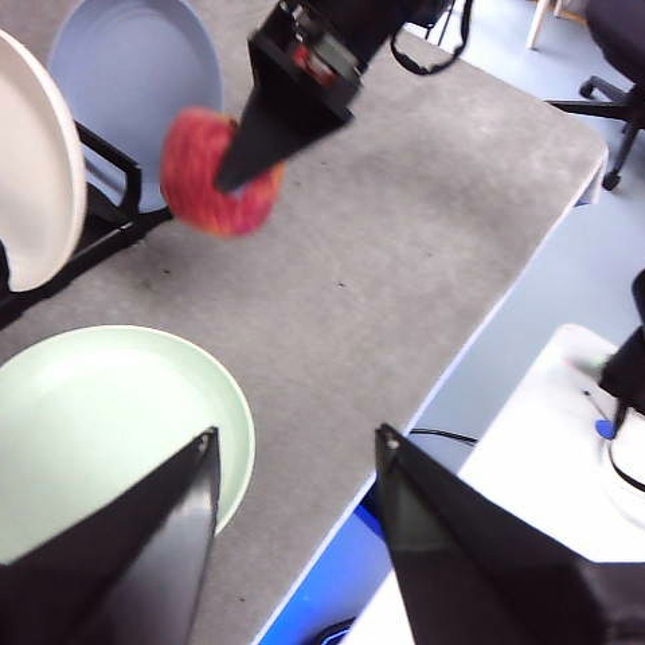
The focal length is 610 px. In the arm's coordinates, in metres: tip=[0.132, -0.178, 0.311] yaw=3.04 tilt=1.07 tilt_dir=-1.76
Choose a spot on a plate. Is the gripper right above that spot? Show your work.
Plate: at (90, 409)
Going straight down, the gripper lands: below the picture
Offset right in the picture ≈ -0.110 m
Offset up in the picture ≈ 0.184 m
Picture right, in the arm's axes = (cos(yaw), sin(yaw)) = (cos(3.04), sin(3.04)) = (-0.995, 0.101)
Picture up, in the arm's axes = (-sin(yaw), cos(yaw)) = (-0.101, -0.995)
Move = offset right × picture right + offset up × picture up = -0.110 × (-0.995, 0.101) + 0.184 × (-0.101, -0.995) = (0.091, -0.194) m
Goal = tip + move = (0.132, -0.178) + (0.091, -0.194) = (0.223, -0.372) m
Length of the move = √(0.091² + (-0.194)²) = 0.214 m
Lined up (within 0.02 m)? 0.214 ≥ 0.02, so no
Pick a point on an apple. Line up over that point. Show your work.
Apple: at (200, 133)
Going straight down, the gripper lands: below the picture
Offset right in the picture ≈ -0.043 m
Offset up in the picture ≈ 0.259 m
Picture right, in the arm's axes = (cos(yaw), sin(yaw)) = (cos(3.04), sin(3.04)) = (-0.995, 0.101)
Picture up, in the arm's axes = (-sin(yaw), cos(yaw)) = (-0.101, -0.995)
Move = offset right × picture right + offset up × picture up = -0.043 × (-0.995, 0.101) + 0.259 × (-0.101, -0.995) = (0.017, -0.262) m
Goal = tip + move = (0.132, -0.178) + (0.017, -0.262) = (0.149, -0.440) m
Length of the move = √(0.017² + (-0.262)²) = 0.263 m
Lined up already (within 0.02 m)? 0.263 ≥ 0.02, so no
